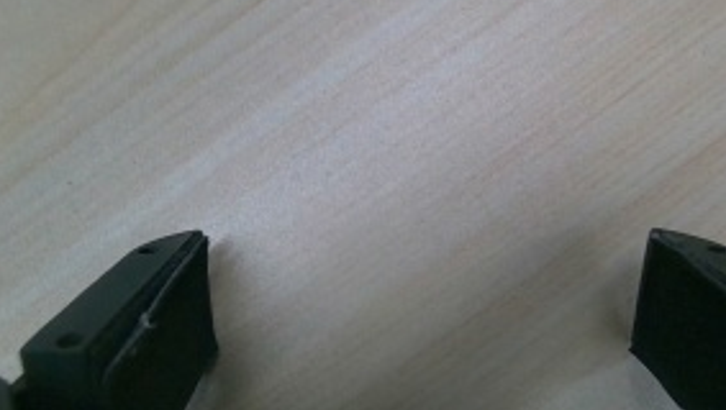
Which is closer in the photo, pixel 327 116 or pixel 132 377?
pixel 132 377

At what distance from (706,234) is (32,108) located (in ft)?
0.458

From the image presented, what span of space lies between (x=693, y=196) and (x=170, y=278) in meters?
0.103

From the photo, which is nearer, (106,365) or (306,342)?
(106,365)

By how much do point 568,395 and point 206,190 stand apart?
0.271 feet

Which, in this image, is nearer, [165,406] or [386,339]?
[165,406]

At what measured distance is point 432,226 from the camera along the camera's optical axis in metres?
0.112

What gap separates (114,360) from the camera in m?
0.064

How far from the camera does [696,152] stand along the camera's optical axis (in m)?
0.115

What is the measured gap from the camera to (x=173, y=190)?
0.366ft

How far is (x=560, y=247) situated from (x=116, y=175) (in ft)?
0.296

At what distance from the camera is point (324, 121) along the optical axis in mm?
114

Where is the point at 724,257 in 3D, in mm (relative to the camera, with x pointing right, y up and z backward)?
(52, -8, -79)

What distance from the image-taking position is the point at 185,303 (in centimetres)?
8.2

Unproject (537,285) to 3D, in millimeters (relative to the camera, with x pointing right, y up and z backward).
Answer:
(35, -16, -111)

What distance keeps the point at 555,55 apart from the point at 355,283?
63mm

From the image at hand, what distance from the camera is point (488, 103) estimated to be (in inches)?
4.55

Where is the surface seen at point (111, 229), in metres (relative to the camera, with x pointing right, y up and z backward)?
(-0.050, -0.005, -0.110)

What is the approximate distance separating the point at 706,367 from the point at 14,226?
0.404 ft

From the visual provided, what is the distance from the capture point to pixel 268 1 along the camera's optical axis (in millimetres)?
117

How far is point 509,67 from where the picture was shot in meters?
0.117
